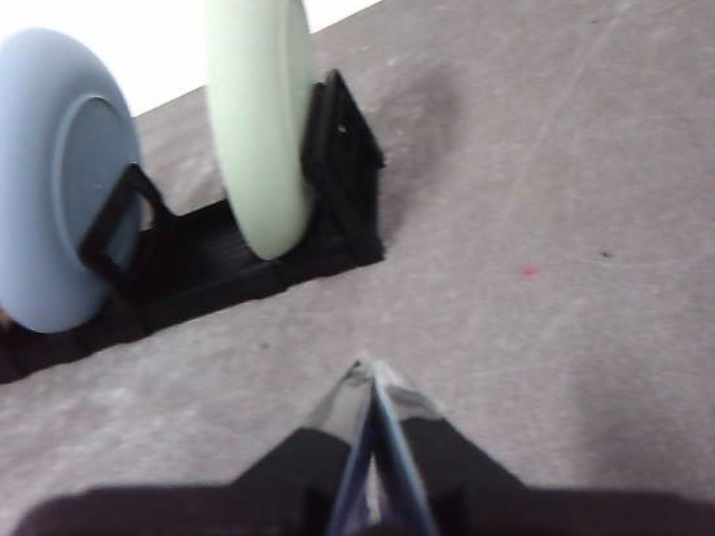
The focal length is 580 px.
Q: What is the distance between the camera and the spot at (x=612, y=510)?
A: Approximately 5.5 cm.
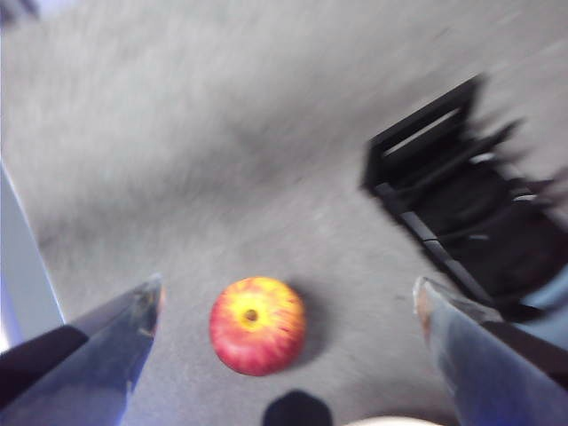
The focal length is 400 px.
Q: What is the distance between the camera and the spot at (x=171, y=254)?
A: Approximately 36.9 cm.
